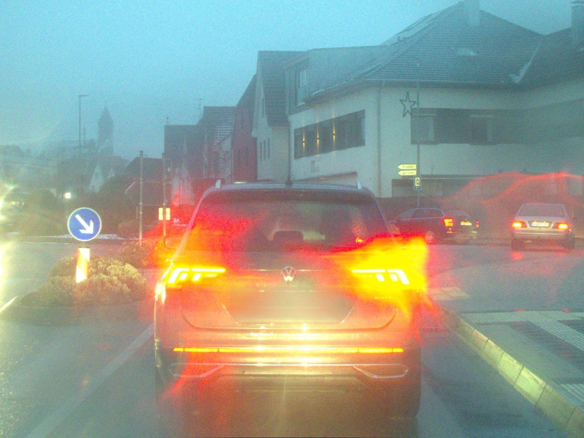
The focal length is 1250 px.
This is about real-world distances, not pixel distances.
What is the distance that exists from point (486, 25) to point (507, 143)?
8804 mm

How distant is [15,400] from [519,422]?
3.73 meters

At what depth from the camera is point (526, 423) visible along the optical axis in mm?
8697

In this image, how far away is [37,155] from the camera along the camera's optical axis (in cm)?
1561

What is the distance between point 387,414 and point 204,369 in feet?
3.87

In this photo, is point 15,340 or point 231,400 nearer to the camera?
point 231,400

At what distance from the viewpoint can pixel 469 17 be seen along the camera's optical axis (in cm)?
6702

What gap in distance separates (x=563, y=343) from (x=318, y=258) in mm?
4736

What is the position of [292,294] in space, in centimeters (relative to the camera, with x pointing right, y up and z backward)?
(0, -46, -776)

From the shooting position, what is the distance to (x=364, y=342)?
7725 mm

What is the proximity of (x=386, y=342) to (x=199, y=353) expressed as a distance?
116cm

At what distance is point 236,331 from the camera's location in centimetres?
771

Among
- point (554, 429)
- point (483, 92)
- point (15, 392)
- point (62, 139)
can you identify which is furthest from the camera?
point (483, 92)

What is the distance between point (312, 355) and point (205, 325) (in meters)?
0.68

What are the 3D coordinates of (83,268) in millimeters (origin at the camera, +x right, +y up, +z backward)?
(-2650, -628, -15857)

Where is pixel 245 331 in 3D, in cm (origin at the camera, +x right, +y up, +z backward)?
(-29, -69, -770)

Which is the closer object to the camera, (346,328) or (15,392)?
(346,328)

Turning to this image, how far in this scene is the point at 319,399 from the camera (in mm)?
7700

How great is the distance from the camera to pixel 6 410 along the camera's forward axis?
8.91 meters

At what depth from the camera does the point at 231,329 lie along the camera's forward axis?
7.73 m

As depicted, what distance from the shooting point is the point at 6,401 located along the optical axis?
30.5 ft

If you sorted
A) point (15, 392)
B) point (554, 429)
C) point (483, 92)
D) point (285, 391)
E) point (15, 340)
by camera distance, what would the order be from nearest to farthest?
point (285, 391) → point (554, 429) → point (15, 392) → point (15, 340) → point (483, 92)

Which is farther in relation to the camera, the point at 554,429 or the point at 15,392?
the point at 15,392
